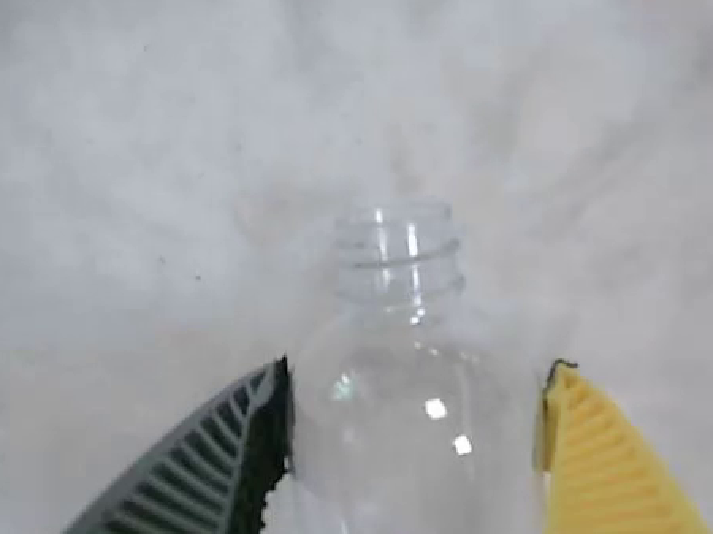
What's the camera's distance to the uncapped bottle at x=404, y=463? Use mm. Leave out the unit. -> 132
I need to know if pixel x=328, y=240 is closer than 200 millimetres to the camera. Write 1 for yes and 0 for no. -> 1
How much distance separates the camera from pixel x=125, y=232? Use mm. Leave out the unit. -> 138
